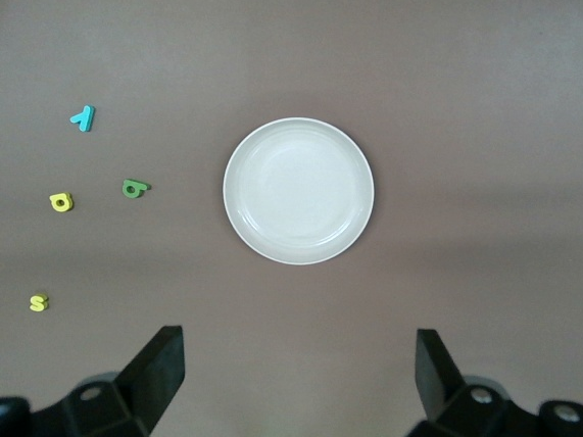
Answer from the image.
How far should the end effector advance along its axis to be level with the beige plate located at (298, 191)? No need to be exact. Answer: 0.38 metres
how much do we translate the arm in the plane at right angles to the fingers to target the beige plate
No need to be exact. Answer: left by 0.03 metres and up by 0.02 metres
